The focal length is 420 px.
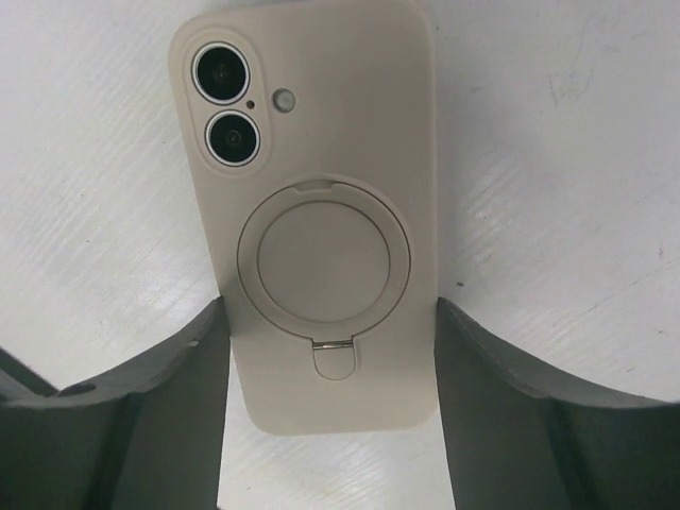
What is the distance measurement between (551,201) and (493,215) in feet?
0.062

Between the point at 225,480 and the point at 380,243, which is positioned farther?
the point at 225,480

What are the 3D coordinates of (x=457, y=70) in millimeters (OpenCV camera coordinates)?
(35, -57, 123)

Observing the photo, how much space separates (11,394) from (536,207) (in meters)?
0.231

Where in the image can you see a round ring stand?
(323, 255)

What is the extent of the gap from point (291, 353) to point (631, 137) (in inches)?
5.10

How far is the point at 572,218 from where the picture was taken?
13.7cm

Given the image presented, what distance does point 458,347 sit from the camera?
108 mm

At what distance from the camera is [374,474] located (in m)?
0.189

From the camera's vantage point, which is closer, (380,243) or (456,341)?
(456,341)

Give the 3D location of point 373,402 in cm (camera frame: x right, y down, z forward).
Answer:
(1.2, 5.3, 15.4)

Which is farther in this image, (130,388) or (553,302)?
(553,302)

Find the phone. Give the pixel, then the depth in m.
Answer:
(221,72), 0.115 m

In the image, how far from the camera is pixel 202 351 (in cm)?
9.8

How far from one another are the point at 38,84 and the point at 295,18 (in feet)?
0.294

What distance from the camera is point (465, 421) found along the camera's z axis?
0.338ft

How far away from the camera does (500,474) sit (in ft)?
0.265

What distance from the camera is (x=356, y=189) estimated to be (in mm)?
125

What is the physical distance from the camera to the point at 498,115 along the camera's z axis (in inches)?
4.99
